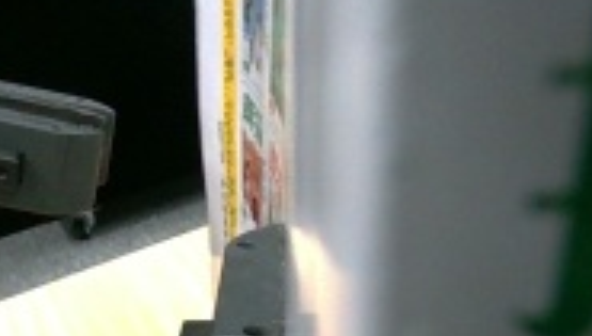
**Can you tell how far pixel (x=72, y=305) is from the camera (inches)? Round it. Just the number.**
15

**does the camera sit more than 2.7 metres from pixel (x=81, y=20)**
No

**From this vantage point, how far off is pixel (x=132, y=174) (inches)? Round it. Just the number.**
57

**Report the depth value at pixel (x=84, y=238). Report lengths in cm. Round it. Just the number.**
156

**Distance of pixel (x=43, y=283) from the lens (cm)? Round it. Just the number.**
142

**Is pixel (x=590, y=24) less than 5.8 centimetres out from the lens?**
Yes

